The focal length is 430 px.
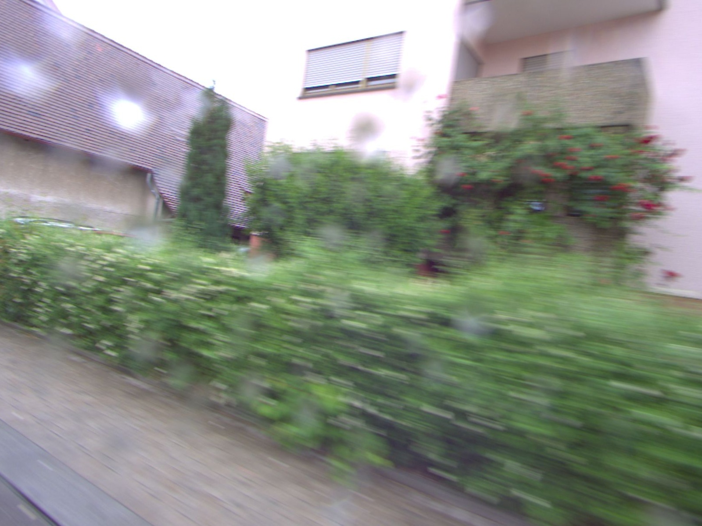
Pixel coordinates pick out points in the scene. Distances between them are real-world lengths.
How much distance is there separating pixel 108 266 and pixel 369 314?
10.7 ft

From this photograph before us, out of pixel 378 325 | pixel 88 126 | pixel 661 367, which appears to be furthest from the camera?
pixel 88 126

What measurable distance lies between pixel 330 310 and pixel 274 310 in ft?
1.82

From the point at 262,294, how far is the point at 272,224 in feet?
15.0

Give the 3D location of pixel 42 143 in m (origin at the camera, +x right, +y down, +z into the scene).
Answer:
(-9.23, -3.45, 13.16)

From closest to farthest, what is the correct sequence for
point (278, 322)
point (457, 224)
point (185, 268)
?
point (278, 322) → point (185, 268) → point (457, 224)

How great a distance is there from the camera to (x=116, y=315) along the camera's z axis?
15.6ft

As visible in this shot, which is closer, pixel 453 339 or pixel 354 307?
pixel 453 339

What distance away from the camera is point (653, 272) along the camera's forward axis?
8666 mm

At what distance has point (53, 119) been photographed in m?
14.1

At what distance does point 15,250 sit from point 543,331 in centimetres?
660

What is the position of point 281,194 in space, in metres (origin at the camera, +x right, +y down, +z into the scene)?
(-1.22, -1.15, 7.63)

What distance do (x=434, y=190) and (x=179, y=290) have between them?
6.59m

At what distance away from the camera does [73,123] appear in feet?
48.0

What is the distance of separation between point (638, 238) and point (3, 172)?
55.3ft

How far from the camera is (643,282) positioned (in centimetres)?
874

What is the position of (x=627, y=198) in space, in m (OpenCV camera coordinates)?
(4.84, -1.09, 7.54)

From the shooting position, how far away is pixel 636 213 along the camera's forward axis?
7477 mm

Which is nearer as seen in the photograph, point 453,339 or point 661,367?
point 661,367

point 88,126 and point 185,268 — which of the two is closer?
point 185,268

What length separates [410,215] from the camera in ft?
24.0

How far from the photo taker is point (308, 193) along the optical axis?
738cm

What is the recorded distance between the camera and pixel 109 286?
4786 millimetres
